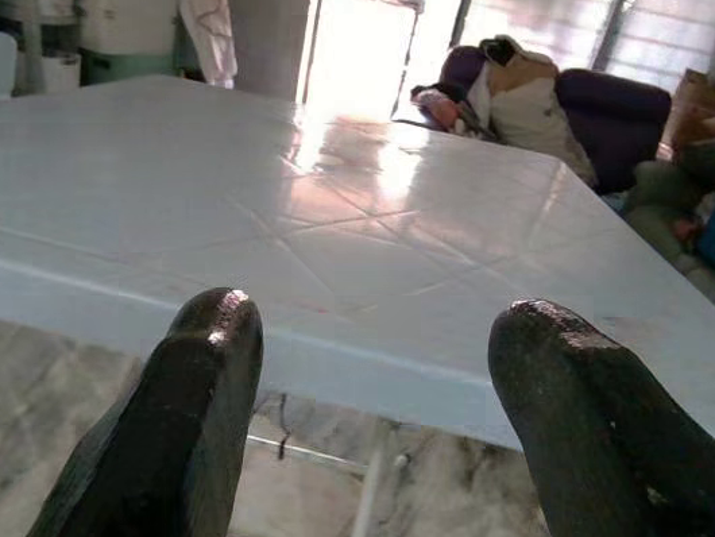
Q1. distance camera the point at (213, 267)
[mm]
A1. Close to 353 mm.

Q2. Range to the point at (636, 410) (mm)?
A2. The point at (636, 410) sits about 68 mm away.

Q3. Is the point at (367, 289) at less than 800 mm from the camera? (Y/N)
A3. Y

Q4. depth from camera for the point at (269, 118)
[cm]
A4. I'd estimate 84.5 cm.

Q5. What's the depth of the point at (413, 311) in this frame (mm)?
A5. 359 mm, roughly.

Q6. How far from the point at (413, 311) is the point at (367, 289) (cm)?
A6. The distance is about 3.6 cm.

